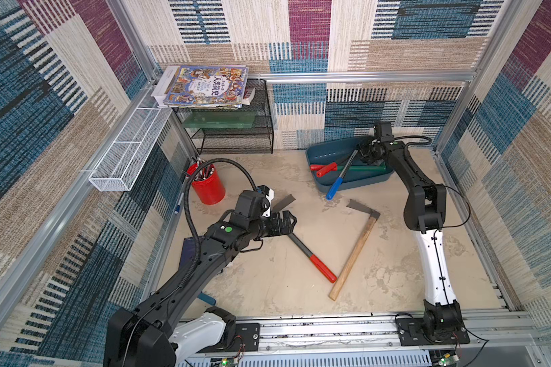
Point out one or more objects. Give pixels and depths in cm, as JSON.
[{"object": "green tray on shelf", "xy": [211, 119], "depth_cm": 101.8}, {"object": "red pen cup", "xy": [207, 184], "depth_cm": 94.7}, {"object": "colourful picture book", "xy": [219, 87], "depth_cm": 81.2}, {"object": "black wire shelf rack", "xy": [258, 139], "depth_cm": 122.3}, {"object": "white wire mesh basket", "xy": [130, 150], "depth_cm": 76.4}]
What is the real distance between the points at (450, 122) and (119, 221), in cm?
129.9
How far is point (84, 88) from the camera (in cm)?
66.1
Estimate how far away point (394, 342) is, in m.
0.745
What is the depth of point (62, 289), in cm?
59.6
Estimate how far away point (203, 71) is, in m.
0.857
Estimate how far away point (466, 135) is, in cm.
107.0
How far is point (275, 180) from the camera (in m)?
1.135
